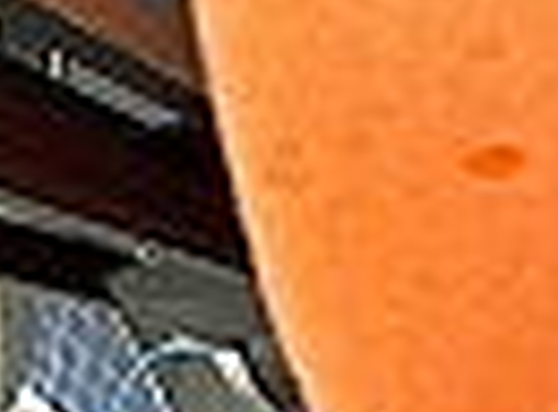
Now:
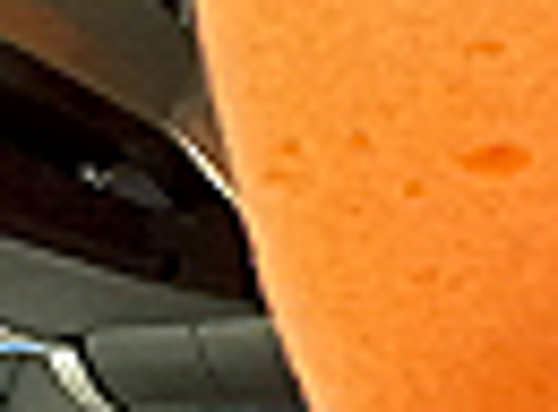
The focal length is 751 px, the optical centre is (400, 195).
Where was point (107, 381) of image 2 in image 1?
[268, 383]
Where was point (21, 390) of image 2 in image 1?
[184, 384]
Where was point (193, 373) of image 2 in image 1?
hidden
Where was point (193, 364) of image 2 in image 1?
hidden
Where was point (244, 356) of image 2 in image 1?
hidden
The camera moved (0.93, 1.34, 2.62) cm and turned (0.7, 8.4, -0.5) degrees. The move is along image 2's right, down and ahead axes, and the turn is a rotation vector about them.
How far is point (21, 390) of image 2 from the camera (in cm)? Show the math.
Same point in image 1: (184, 384)
Lens distortion: small
With the camera's turn undone = (184, 384) rotated by (-0.7, -8.4, 0.5) degrees = (56, 402)
Disparity in x = 56 - 21 = 35 px
Pixels from centre = 56 - 400 = -344 px
Depth = (focal length × move right - pixels from centre × move ahead) / disparity = (751 × 0.93 - (-344) × 2.62) / 35 = (698.43 - (-901.28)) / 35 = 1599.71 / 35 = 45.7 cm
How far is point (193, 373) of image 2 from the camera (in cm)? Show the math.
Same point in image 1: hidden, so can't triangulate
Depth by eye ≈ 29.8 cm
